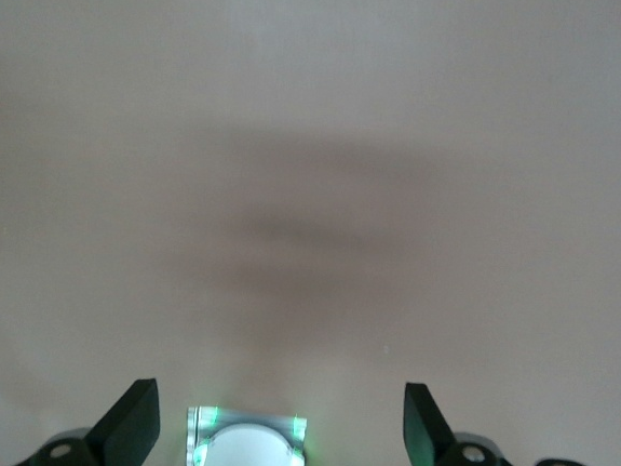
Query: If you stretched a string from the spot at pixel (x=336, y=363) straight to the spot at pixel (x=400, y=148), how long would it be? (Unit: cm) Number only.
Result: 33.3
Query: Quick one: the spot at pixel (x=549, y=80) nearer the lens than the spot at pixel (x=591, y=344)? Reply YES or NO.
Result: YES
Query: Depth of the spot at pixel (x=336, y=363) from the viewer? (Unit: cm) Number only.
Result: 63.3
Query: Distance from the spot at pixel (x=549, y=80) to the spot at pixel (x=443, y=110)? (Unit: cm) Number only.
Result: 12.4
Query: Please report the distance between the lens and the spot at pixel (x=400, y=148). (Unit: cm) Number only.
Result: 51.2
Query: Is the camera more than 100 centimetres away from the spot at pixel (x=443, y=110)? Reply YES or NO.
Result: NO
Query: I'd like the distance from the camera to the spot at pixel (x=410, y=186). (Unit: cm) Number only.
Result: 52.9
